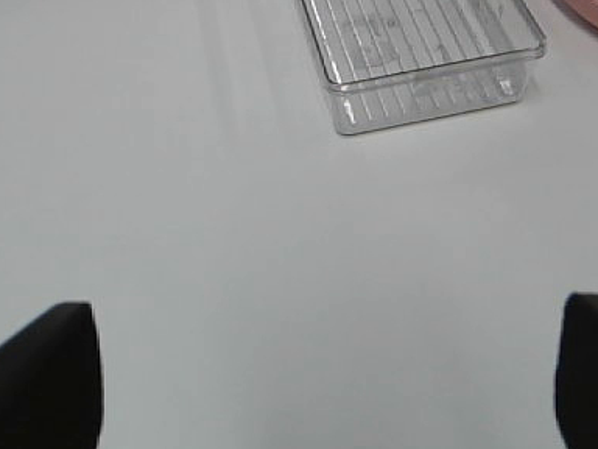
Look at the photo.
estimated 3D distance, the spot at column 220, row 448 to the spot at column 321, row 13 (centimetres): 30.8
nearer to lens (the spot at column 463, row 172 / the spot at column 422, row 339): spot at column 422, row 339
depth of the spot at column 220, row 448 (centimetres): 36.5
